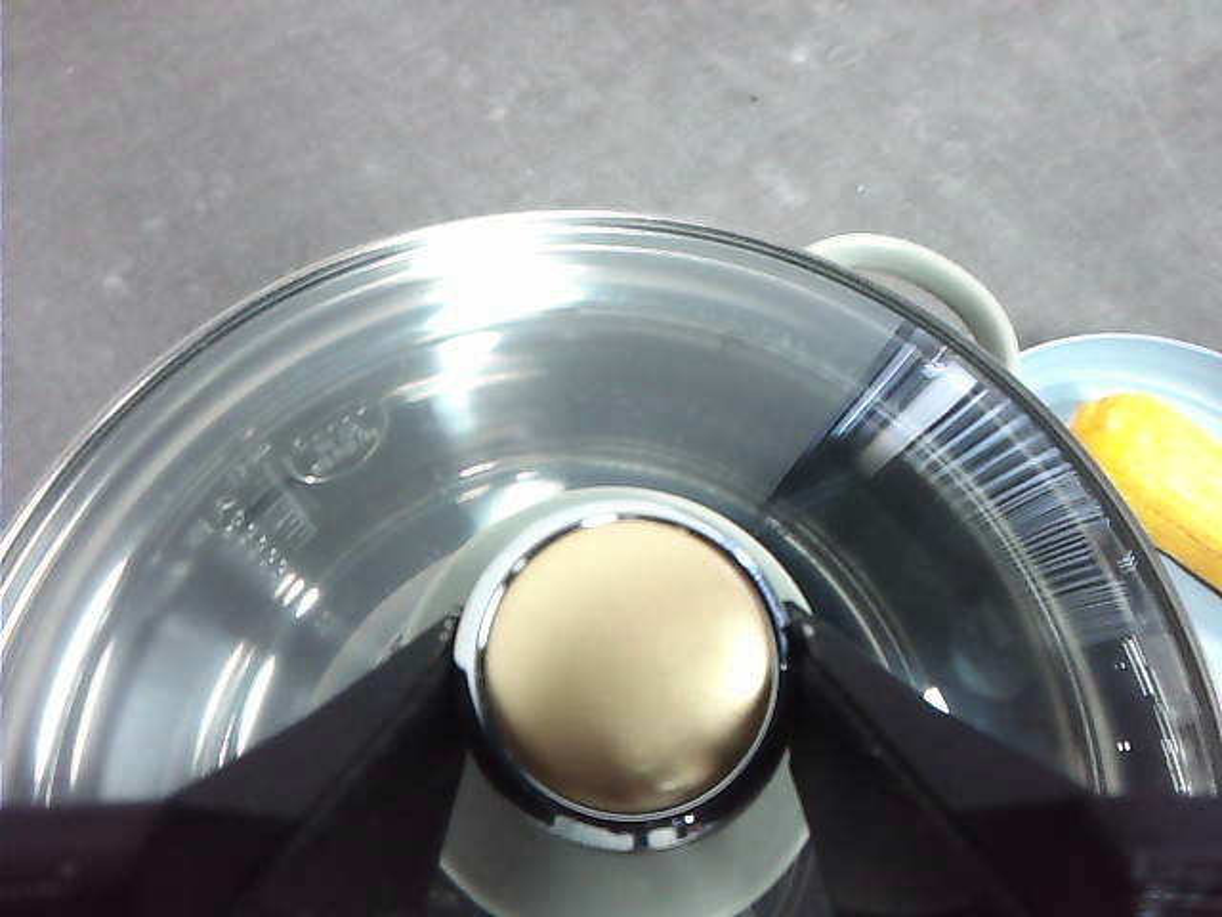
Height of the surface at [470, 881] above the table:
17.8 centimetres
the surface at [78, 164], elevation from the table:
0.0 centimetres
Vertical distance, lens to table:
31.0 centimetres
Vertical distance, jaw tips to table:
17.8 centimetres
